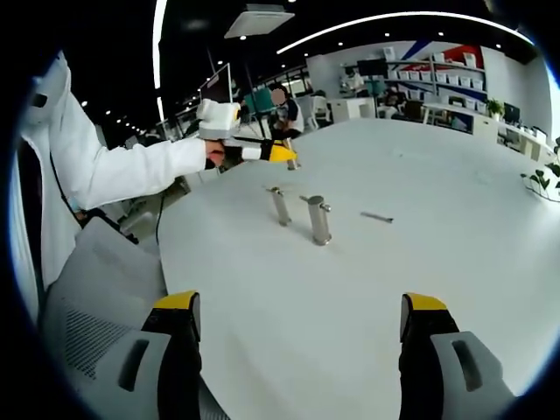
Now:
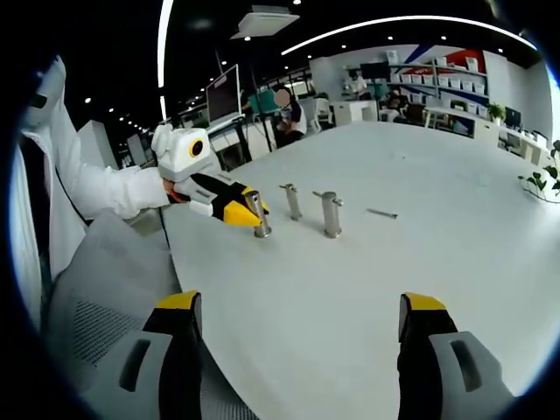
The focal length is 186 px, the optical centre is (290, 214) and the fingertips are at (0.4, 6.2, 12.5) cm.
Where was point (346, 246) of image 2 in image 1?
[337, 252]
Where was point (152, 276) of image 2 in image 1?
[142, 282]
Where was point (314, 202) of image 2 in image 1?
[302, 206]
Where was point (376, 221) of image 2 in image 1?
[370, 225]
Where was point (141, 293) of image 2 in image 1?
[131, 300]
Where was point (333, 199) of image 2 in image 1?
[321, 205]
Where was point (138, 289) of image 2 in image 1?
[128, 296]
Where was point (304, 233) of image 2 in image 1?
[293, 239]
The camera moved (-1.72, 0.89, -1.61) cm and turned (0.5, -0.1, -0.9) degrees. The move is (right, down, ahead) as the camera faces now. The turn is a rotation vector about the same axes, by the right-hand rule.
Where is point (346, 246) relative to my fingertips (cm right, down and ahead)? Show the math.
Match in image 1: (337, 252)
Lens distortion: small
With the camera's turn undone = (337, 252) rotated by (-0.5, 0.1, 0.9) degrees = (337, 254)
Disparity in x = 337 - 346 = -9 px, too small to triangulate
Estimated depth: about 24.1 cm
Right of the camera: about 7.5 cm
Down from the camera: about 4.3 cm
Offset = (right, down, depth) - fingertips = (7.5, 4.3, 24.1) - (0.4, 6.2, 12.5) = (7.1, -1.9, 11.6) cm
If I closed now, would that point be between the fingertips? no
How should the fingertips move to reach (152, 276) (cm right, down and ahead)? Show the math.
Match in image 1: (142, 282)
Lens distortion: too large to triangulate
Estimated depth: about 23.6 cm
Right of the camera: about -23.2 cm
Down from the camera: about 10.4 cm
Offset = (right, down, depth) - fingertips = (-23.2, 10.4, 23.6) - (0.4, 6.2, 12.5) = (-23.6, 4.2, 11.1) cm
If I closed now, would that point be between the fingertips? no
